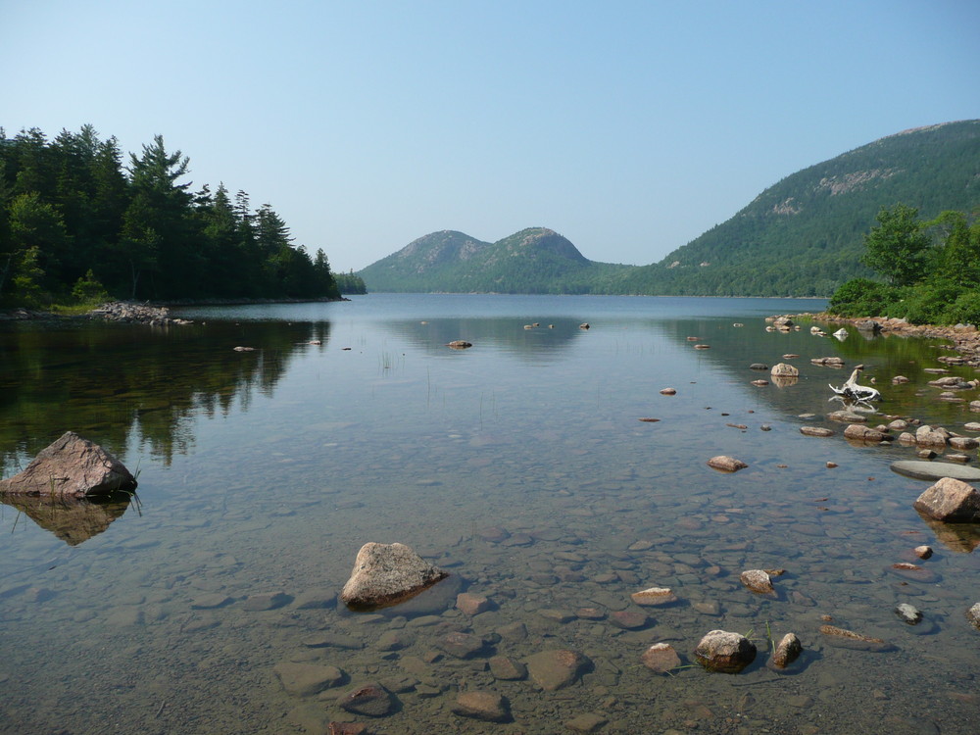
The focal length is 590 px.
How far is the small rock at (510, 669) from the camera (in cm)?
632.8
